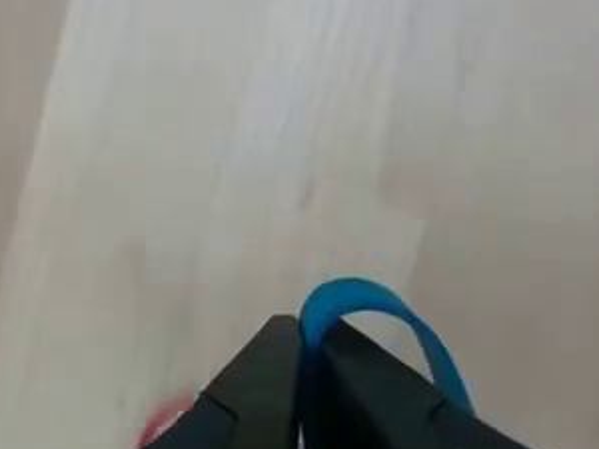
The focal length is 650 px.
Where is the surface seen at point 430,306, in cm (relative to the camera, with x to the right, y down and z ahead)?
(2.8, 1.8, 14.1)

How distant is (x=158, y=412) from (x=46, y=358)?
3.0 cm

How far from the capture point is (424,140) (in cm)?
14.0

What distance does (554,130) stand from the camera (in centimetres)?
13.8

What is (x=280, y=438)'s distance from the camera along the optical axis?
65 mm

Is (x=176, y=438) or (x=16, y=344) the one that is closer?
(x=176, y=438)

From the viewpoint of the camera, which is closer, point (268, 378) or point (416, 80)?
point (268, 378)

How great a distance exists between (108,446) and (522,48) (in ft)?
0.417

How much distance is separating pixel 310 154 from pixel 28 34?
2.84 inches

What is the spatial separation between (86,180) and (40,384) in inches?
1.97

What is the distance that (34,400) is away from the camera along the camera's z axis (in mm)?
149

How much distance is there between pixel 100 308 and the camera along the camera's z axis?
0.147 metres

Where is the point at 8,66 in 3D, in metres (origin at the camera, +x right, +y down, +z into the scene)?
(-0.069, -0.037, 0.148)

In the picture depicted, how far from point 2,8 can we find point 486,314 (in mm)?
130

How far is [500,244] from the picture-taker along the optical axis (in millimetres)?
139

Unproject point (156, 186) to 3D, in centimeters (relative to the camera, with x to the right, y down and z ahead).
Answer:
(-3.3, -0.9, 14.6)

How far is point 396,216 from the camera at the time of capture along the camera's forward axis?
14.1 cm

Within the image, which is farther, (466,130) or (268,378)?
(466,130)

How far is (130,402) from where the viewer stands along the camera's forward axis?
0.147 metres

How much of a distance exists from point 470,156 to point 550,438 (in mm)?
61

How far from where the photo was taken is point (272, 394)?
7.6cm
